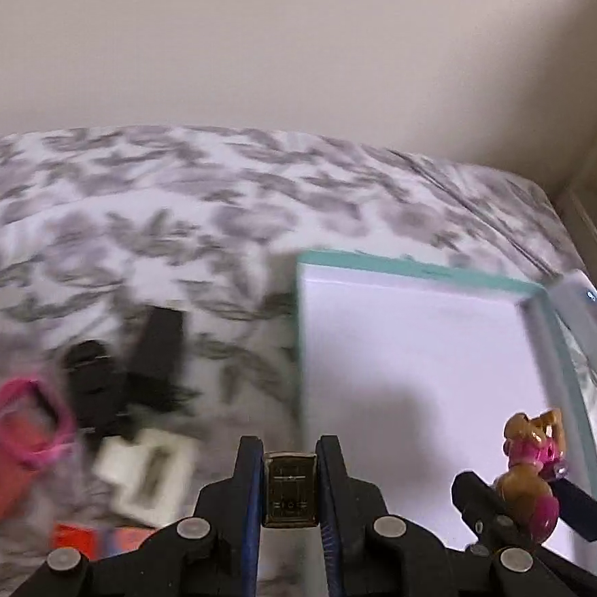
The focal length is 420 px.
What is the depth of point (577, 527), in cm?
15.2
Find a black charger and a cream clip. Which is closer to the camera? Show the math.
Black charger: pixel (160, 354), depth: about 22.7 cm
Cream clip: pixel (147, 473), depth: about 20.7 cm
Compare the depths: 20.7 < 22.7
Closer to the camera: cream clip
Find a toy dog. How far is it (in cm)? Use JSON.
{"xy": [531, 473], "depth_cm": 15.9}
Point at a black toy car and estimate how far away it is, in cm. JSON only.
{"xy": [92, 381], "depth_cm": 22.7}
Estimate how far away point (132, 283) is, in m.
0.29
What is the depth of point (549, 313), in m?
0.31
